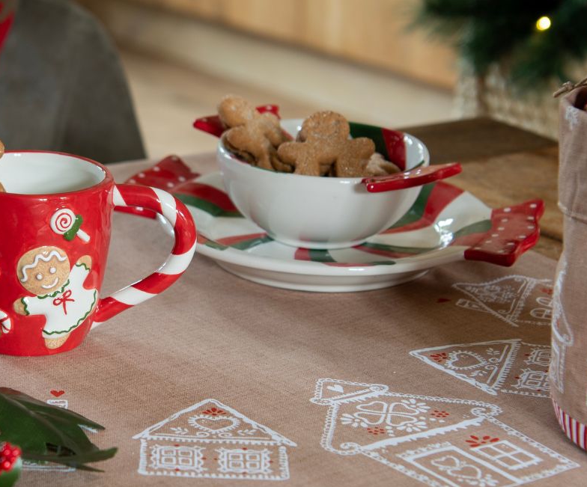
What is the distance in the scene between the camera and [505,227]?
807 mm

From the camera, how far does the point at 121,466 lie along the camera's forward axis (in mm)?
525

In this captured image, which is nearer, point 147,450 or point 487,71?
point 147,450

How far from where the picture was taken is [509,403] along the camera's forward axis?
0.60 metres

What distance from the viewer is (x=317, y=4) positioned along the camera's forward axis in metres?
3.59

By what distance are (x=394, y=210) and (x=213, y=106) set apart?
308 cm

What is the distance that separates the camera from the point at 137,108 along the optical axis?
381 centimetres

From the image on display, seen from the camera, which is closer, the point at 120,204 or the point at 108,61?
the point at 120,204

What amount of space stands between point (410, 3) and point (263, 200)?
2.28m

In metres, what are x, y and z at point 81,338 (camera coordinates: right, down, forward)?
(-0.13, 0.06, 0.66)

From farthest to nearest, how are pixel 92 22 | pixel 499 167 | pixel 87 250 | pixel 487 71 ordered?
pixel 487 71
pixel 92 22
pixel 499 167
pixel 87 250

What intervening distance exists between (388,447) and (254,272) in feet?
0.77

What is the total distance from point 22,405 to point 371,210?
1.02ft

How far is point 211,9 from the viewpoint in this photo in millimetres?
4010

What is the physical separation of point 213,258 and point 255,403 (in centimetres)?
20

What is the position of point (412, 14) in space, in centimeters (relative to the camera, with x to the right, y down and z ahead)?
(28, -55, 263)

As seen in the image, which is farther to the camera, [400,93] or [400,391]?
[400,93]

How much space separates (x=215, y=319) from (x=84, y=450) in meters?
0.21

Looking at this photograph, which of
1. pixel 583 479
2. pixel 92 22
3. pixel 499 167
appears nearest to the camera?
pixel 583 479

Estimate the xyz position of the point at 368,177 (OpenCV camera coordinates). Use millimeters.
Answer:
(51, -44, 738)

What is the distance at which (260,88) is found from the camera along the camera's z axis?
4.01 m

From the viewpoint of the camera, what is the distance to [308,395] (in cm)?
61

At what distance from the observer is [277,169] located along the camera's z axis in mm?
780
